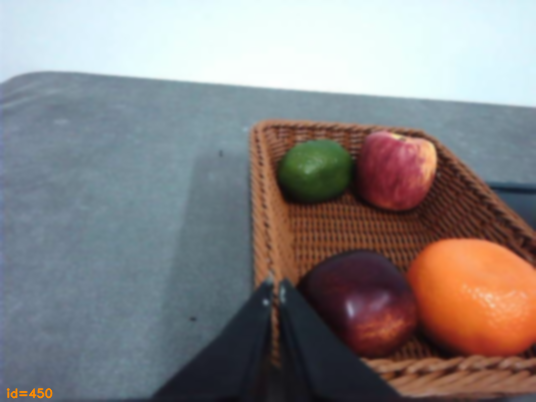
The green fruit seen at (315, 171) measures 2.8 inches across.
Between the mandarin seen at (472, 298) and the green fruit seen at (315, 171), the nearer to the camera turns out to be the mandarin.
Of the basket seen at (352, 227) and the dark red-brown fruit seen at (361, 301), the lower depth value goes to the dark red-brown fruit.
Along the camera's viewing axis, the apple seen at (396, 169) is 13.1 inches out.
